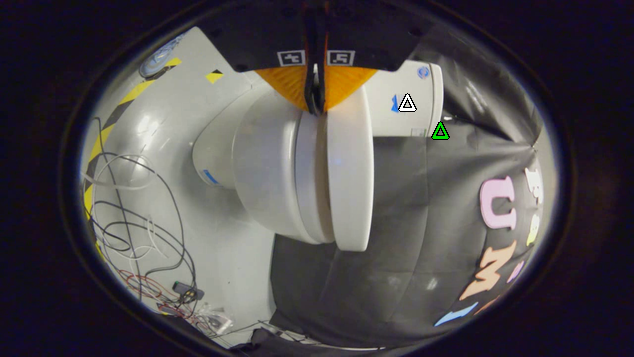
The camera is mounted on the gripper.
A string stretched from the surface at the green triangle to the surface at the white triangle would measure 46.7 centimeters.
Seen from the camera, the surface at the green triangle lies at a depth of 65.2 centimeters.
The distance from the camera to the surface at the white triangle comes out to 40.3 centimeters.
